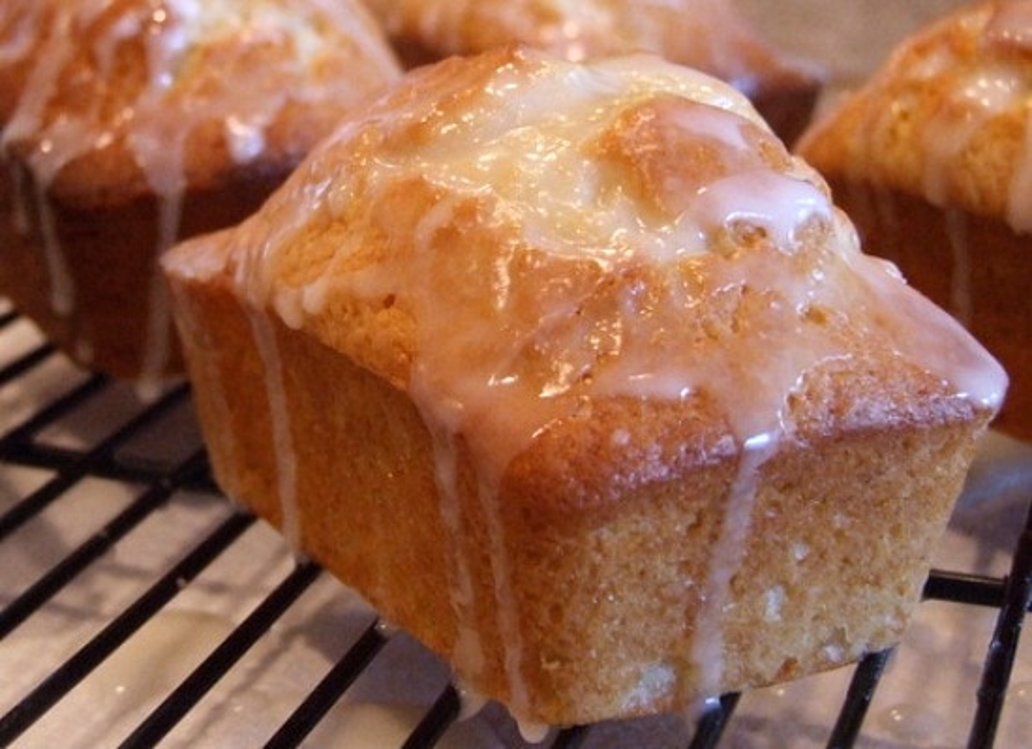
Q: what depth is the glazed mini loaf at x=586, y=387 at
Answer in m.
A: The camera is 0.289 m from the glazed mini loaf at x=586, y=387.
